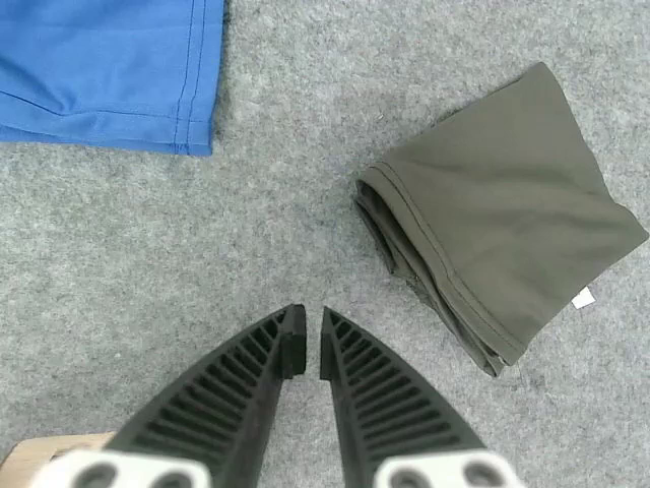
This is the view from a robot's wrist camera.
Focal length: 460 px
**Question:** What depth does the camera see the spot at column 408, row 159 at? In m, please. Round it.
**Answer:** 0.29

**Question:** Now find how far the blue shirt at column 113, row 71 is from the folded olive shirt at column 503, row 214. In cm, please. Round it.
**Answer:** 26

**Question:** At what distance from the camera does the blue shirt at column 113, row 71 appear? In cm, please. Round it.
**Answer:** 26

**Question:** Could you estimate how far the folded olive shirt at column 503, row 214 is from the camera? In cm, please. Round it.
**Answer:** 31

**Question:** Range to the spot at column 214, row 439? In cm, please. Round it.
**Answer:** 8

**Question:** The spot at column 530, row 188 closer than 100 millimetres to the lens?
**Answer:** no

